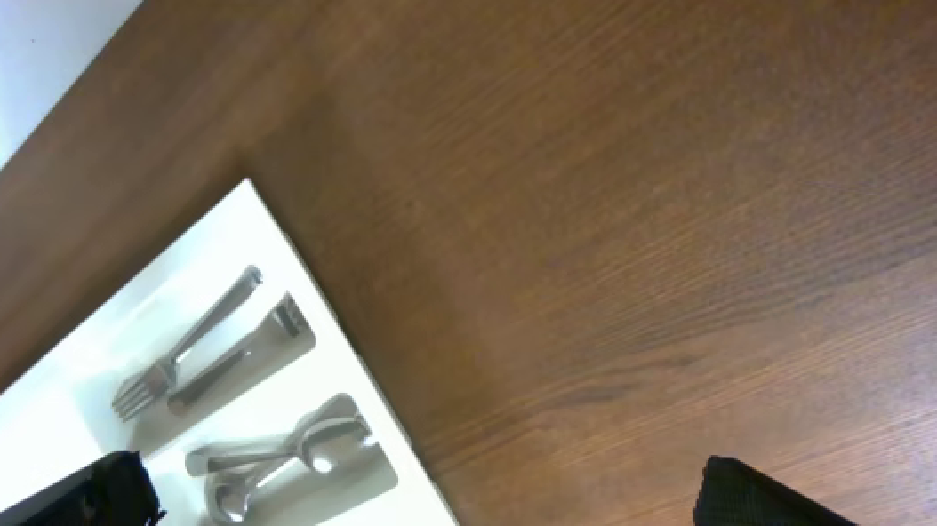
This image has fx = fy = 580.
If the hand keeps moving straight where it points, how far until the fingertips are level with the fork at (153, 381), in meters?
The fork at (153, 381): 0.324 m.
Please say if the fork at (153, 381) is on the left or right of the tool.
Left.
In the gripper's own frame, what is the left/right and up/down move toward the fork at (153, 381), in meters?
Go 0.224 m to the left and 0.211 m down.
